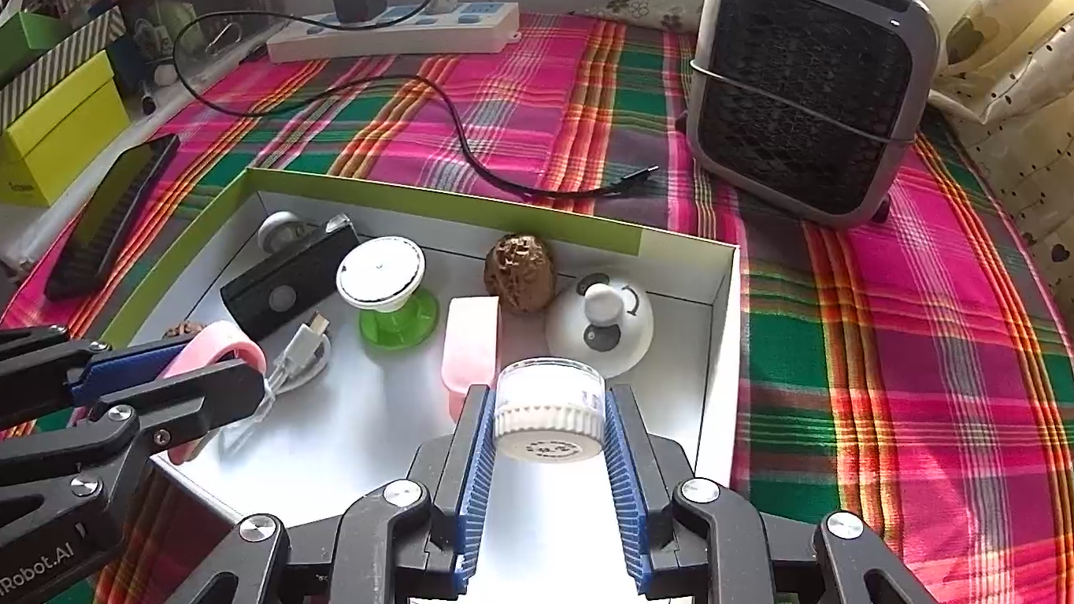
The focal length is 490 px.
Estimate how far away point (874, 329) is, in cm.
18.5
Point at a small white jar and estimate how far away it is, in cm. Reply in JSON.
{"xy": [549, 411], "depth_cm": 10.3}
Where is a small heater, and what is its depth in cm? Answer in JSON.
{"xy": [806, 87], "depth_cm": 18.4}
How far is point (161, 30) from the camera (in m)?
0.385
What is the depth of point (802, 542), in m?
0.065
